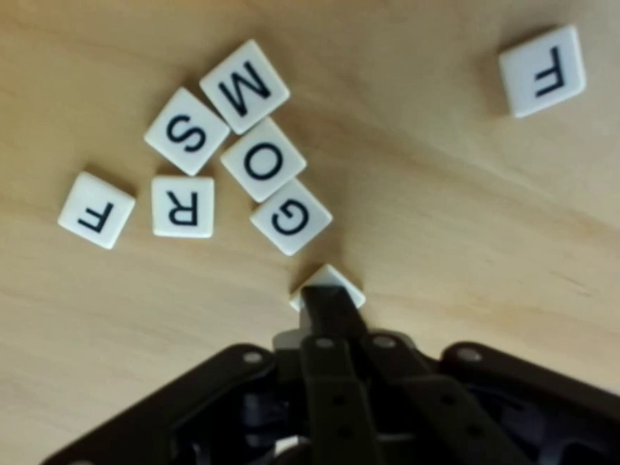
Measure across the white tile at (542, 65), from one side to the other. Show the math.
Real span ≈ 1.8 cm
Edges: (532, 40), (557, 103)
Span in the image = √((557 - 532)² + (103 - 40)²) = 68 px
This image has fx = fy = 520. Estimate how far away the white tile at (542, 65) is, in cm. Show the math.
Distance = focal length · real span / span in the image = 520 · 1.8 / 68 = 13.8 cm
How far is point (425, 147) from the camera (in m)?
0.15
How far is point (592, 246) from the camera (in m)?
0.16
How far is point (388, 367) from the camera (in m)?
0.12
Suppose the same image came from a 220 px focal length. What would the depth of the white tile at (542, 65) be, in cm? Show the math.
Distance = focal length · real span / span in the image = 220 · 1.8 / 68 = 5.8 cm
